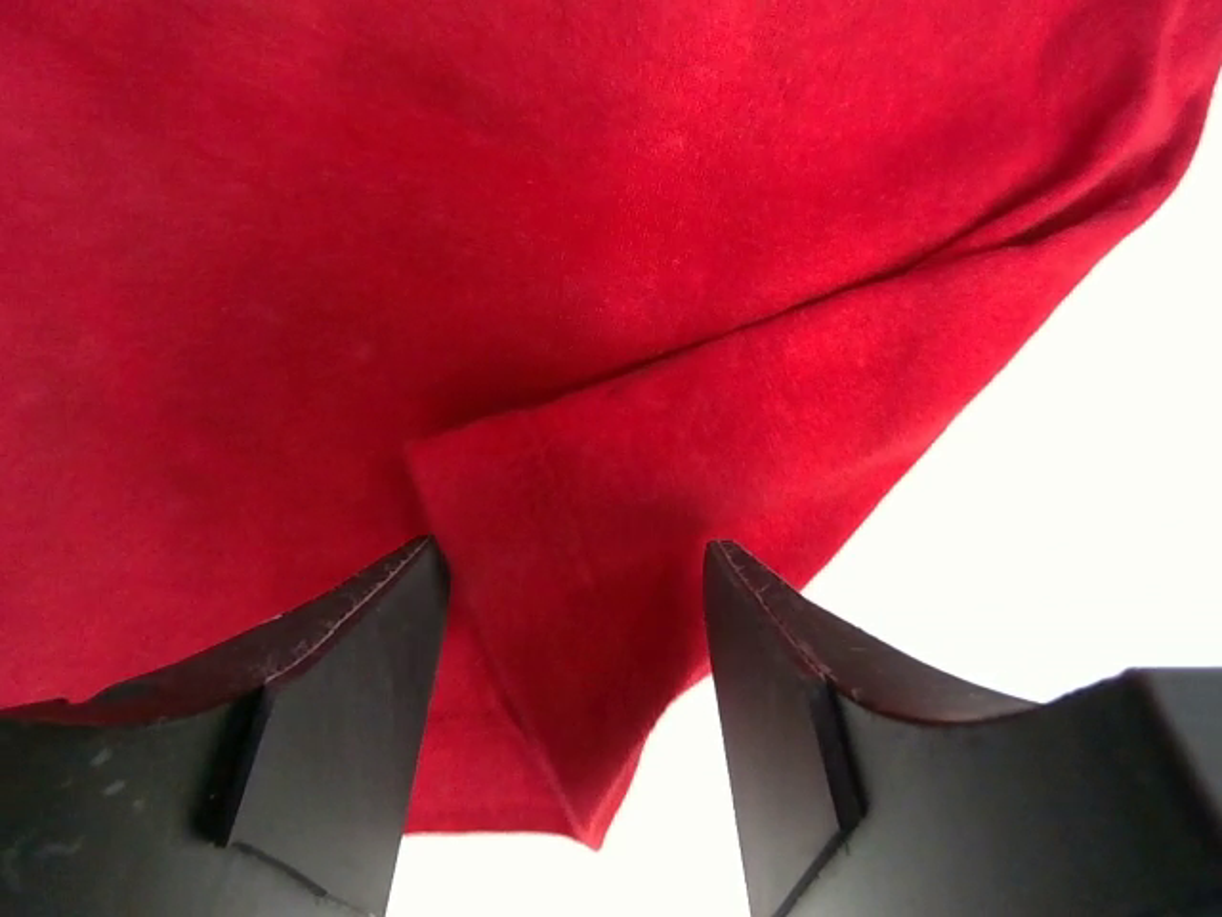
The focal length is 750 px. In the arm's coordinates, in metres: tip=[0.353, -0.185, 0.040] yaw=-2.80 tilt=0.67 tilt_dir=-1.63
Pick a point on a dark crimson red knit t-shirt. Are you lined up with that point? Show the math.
Dark crimson red knit t-shirt: at (583, 291)
Where the gripper would land, going straight down: (574, 553)
Error right in the image ≈ 0.002 m
Error up in the image ≈ 0.051 m
Image right, in the arm's axes = (cos(yaw), sin(yaw)) = (cos(-2.80), sin(-2.80)) = (-0.942, -0.335)
Image up, in the arm's axes = (-sin(yaw), cos(yaw)) = (0.335, -0.942)
Move = error right × image right + error up × image up = 0.002 × (-0.942, -0.335) + 0.051 × (0.335, -0.942) = (0.015, -0.049) m
New position = tip + move = (0.353, -0.185) + (0.015, -0.049) = (0.368, -0.234) m
Length of the move = √(0.015² + (-0.049)²) = 0.051 m
Lined up (within 0.02 m)? 0.051 ≥ 0.02, so no
